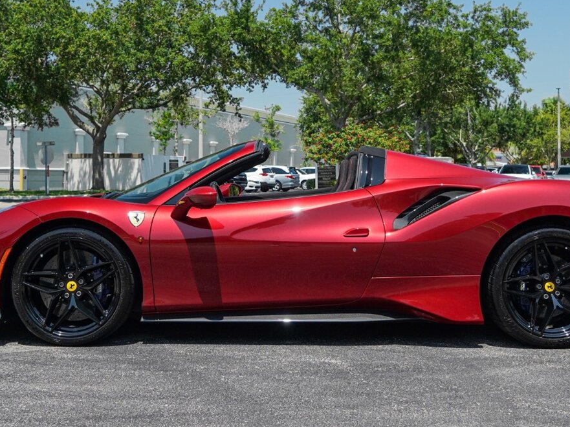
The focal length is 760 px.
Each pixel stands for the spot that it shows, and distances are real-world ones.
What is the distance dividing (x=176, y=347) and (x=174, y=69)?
2815cm

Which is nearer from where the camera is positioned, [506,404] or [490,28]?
[506,404]

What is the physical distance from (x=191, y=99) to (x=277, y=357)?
195ft

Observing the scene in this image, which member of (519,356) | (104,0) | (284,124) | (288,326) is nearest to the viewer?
(519,356)

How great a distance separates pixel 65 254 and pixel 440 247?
2.27 metres

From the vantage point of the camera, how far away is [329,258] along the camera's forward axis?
4566 mm

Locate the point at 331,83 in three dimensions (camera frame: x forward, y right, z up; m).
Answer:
(37.86, 2.32, 6.49)

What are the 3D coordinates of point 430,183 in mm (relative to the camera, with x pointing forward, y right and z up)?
(4784, 913, 187)

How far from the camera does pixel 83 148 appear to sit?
154 feet

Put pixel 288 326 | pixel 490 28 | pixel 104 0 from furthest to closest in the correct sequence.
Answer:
1. pixel 490 28
2. pixel 104 0
3. pixel 288 326

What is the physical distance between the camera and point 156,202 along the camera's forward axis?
471 centimetres

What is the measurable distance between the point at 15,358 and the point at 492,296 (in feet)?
9.25

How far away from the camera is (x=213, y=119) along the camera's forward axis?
204ft

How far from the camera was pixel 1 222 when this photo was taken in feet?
15.3

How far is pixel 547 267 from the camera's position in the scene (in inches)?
184

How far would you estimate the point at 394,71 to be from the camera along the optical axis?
3723 centimetres

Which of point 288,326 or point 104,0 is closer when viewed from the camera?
point 288,326

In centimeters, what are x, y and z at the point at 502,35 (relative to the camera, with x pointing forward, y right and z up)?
(4024, 1157, 947)

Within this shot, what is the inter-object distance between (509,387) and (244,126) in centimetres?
6144

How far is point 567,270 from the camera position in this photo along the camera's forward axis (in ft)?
15.4

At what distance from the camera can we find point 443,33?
3648 centimetres

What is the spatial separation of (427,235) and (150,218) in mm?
1679

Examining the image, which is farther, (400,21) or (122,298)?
(400,21)
